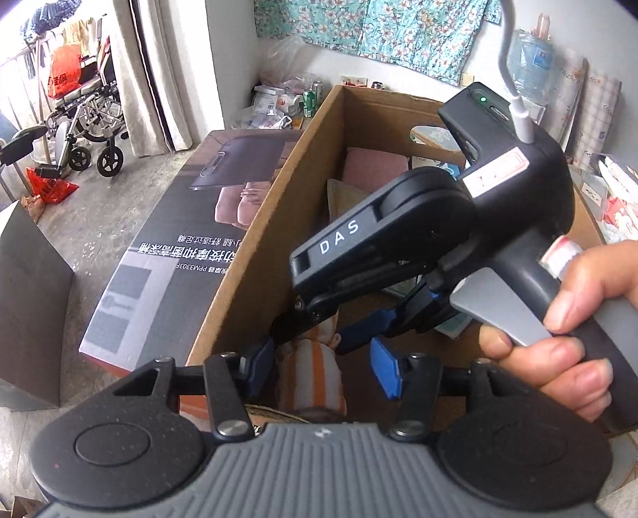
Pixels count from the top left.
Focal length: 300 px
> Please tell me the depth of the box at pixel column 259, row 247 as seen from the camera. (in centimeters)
Roughly 17.0 centimeters
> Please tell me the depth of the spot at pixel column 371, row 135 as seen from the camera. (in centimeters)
Roughly 38.0 centimeters
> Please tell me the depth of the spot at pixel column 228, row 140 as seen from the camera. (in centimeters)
Roughly 55.5 centimeters
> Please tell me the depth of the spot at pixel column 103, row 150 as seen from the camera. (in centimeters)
Roughly 111.6 centimeters
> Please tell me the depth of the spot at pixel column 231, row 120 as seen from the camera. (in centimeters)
Roughly 134.2 centimeters
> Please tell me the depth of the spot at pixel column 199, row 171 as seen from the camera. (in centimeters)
Roughly 49.3 centimeters
